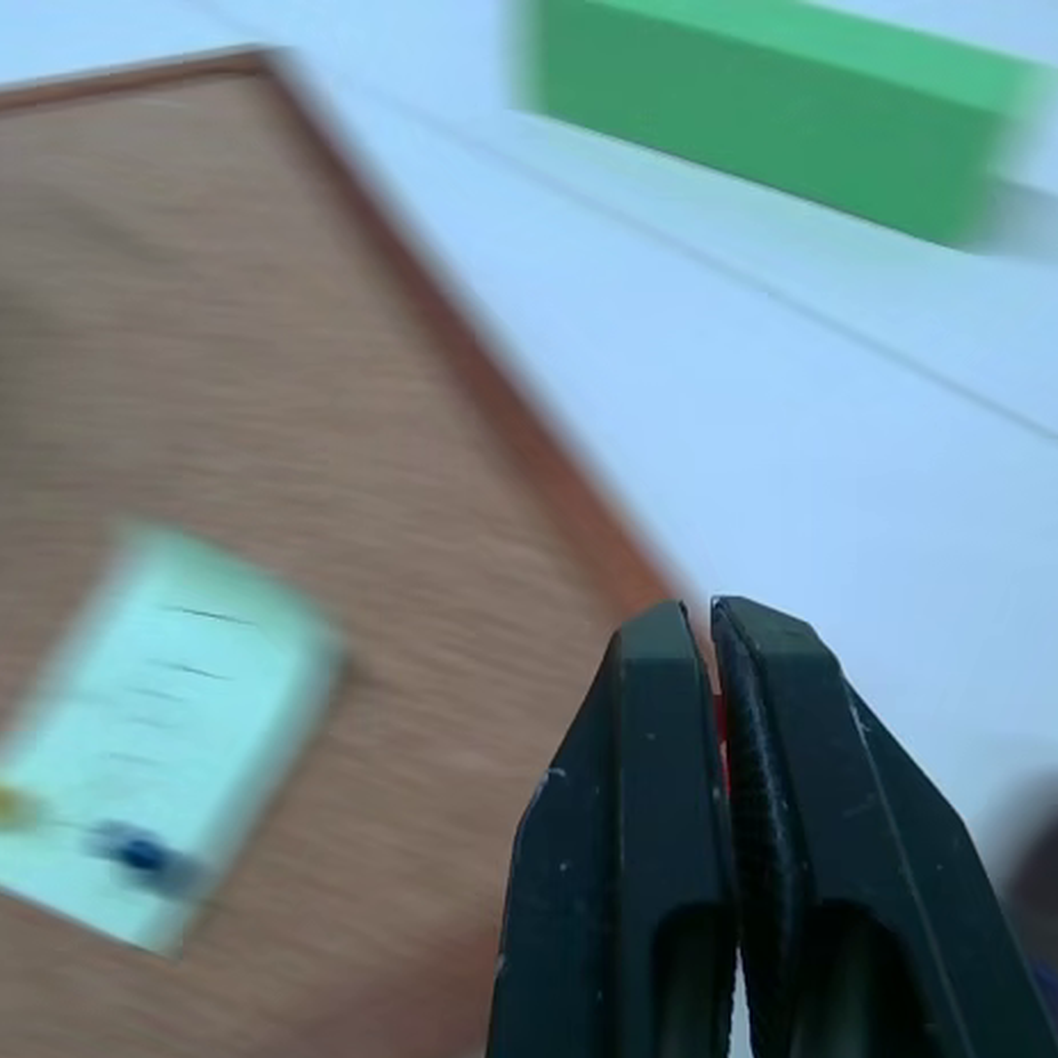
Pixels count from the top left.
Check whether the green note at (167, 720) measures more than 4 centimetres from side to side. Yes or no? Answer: yes
